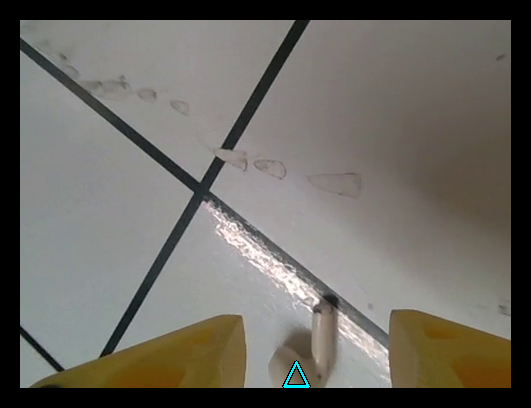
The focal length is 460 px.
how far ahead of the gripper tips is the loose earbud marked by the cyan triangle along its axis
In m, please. The forward distance from the fingertips along the gripper's pointing direction to the loose earbud marked by the cyan triangle is 0.028 m.
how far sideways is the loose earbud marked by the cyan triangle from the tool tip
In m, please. I need to move sideways to line up with the loose earbud marked by the cyan triangle, and the move is 0.005 m left.
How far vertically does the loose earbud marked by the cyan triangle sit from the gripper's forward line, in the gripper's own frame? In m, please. According to the wrist camera, the loose earbud marked by the cyan triangle sits relative to the claw's center line at 0.045 m down.
